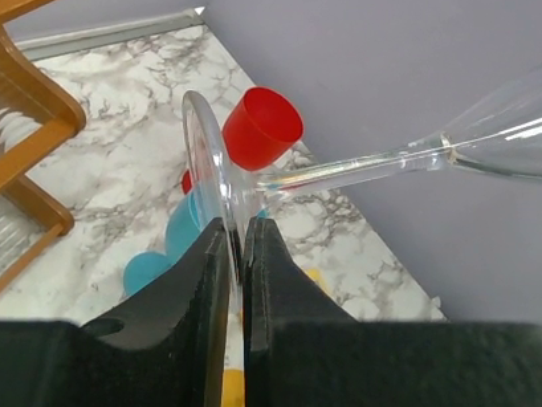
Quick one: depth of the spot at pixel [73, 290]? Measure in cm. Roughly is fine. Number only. 53
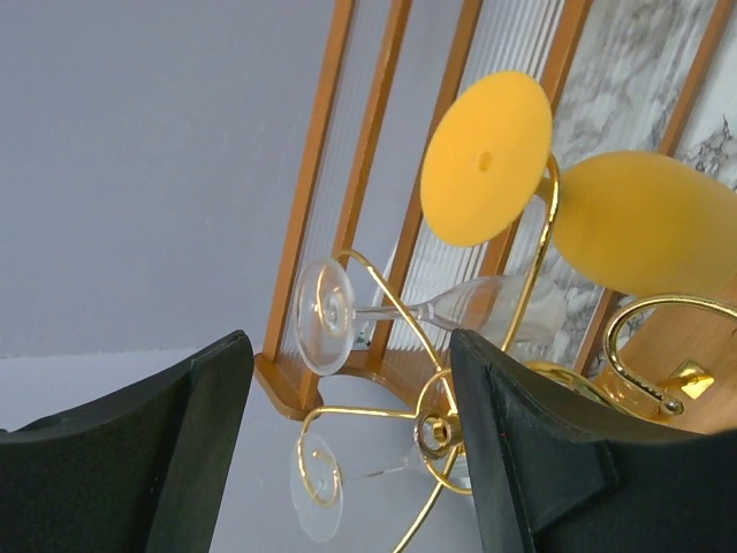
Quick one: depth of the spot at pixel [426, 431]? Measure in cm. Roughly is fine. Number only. 20
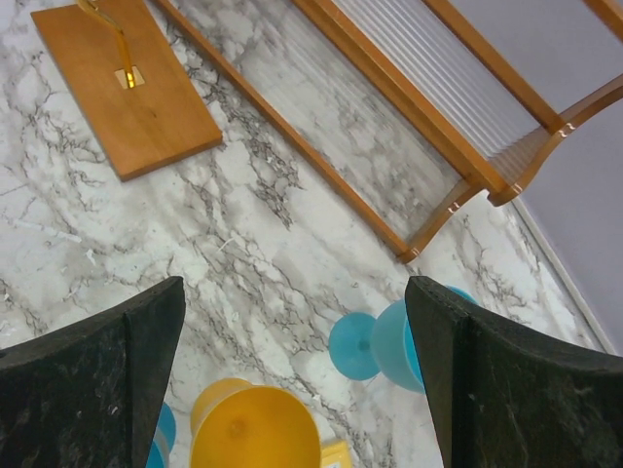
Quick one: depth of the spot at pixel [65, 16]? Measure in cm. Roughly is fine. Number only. 42
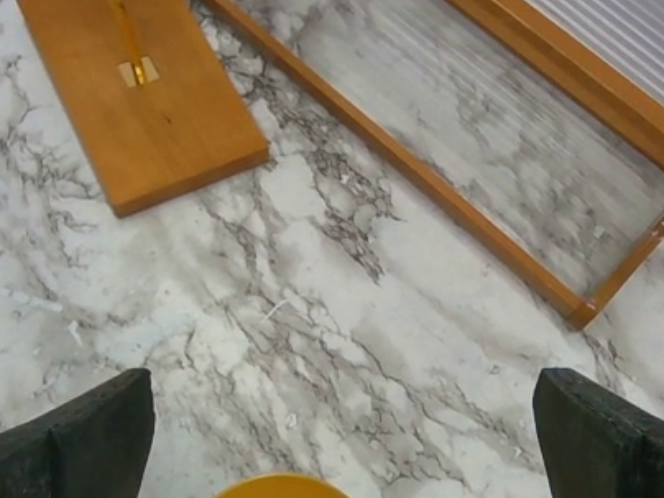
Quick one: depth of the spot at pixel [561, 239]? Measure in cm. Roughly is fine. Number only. 50
